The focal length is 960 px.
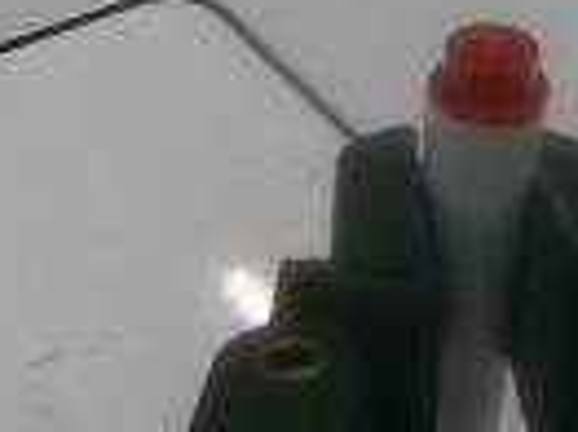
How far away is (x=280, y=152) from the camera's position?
0.236 metres

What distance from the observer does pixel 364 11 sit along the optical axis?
0.279m

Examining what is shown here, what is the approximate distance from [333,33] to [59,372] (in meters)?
0.127

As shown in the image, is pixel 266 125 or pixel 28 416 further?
pixel 266 125

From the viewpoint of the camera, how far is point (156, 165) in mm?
231

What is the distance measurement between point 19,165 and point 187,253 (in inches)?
1.84

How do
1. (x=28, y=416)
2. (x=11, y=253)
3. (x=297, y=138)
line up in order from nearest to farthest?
1. (x=28, y=416)
2. (x=11, y=253)
3. (x=297, y=138)

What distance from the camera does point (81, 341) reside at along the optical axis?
19.9 centimetres

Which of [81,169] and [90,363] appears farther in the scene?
[81,169]

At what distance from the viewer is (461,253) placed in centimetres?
9.3

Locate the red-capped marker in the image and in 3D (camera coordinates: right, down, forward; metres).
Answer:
(483, 235), at (0.019, 0.002, 0.092)

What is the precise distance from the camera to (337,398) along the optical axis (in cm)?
6.9

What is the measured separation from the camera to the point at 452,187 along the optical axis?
9.0cm

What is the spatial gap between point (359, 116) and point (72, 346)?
9.6 cm

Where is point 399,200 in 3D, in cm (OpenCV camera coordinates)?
(1.1, -0.2, 9.1)

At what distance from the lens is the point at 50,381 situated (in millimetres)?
193

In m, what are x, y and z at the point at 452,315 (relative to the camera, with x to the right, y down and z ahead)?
(0.017, 0.010, 0.096)
